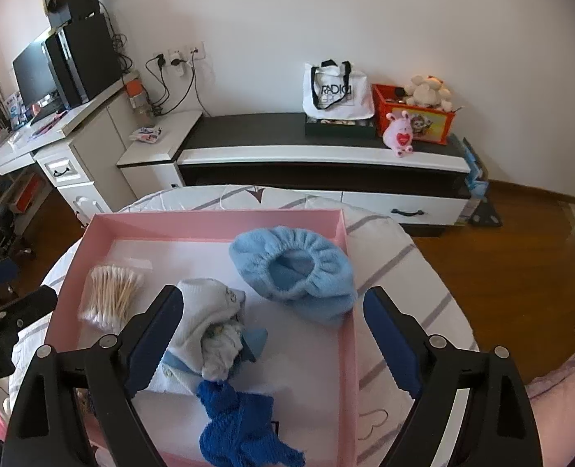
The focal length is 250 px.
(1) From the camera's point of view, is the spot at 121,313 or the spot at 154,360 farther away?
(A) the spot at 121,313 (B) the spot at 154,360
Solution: (A) the spot at 121,313
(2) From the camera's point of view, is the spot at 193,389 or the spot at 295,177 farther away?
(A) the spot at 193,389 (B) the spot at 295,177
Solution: (B) the spot at 295,177
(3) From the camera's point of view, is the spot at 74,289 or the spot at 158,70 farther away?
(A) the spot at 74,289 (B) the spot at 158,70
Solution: (B) the spot at 158,70
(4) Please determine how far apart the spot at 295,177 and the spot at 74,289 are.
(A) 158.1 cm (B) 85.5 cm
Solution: (B) 85.5 cm
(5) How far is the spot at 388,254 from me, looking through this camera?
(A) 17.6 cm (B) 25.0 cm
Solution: (B) 25.0 cm
